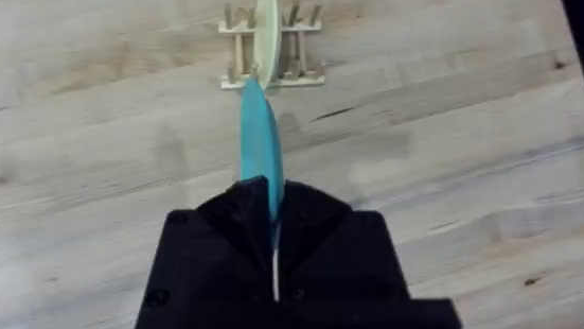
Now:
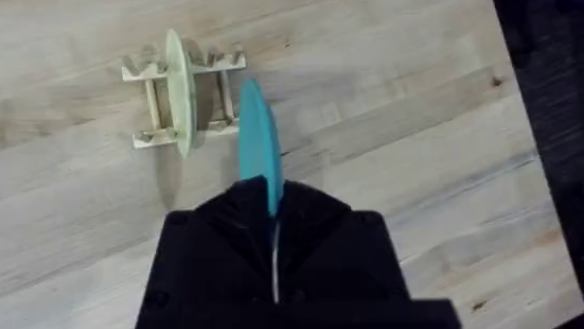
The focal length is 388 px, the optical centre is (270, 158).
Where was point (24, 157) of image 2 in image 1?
[134, 88]
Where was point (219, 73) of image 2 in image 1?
[298, 33]
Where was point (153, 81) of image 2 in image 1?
[242, 35]
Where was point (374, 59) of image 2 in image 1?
[437, 35]
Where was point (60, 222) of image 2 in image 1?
[155, 144]
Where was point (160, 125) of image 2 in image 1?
[244, 72]
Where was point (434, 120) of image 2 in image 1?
[492, 94]
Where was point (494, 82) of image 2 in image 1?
[556, 64]
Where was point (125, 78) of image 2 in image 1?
[221, 30]
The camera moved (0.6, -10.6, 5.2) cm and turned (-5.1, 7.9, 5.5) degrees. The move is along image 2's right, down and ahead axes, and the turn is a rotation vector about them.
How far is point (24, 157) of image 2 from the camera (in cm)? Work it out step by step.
Match in image 1: (134, 88)
Lens distortion: small
Corrected for the turn = (134, 88) rotated by (5.1, -7.9, -5.5) degrees = (59, 63)
Shift in y = 63 - 157 = -94 px
Pixels from centre = 63 - 158 = -95 px
Depth = (focal length * move down - pixels from centre * move ahead) / shift = (388 * (-10.6) - (-95) * 5.2) / (-94) = (-4112.8 - (-494)) / (-94) = -3618.8 / (-94) = 38.5 cm
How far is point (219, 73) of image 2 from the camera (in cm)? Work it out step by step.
Match in image 1: (298, 33)
Lens distortion: small
Corrected for the turn = (298, 33) rotated by (5.1, -7.9, -5.5) degrees = (230, -6)
Shift in y = -6 - 73 = -79 px
Pixels from centre = -6 - 158 = -164 px
Depth = (focal length * move down - pixels from centre * move ahead) / shift = (388 * (-10.6) - (-164) * 5.2) / (-79) = (-4112.8 - (-852.8)) / (-79) = -3260 / (-79) = 41.3 cm
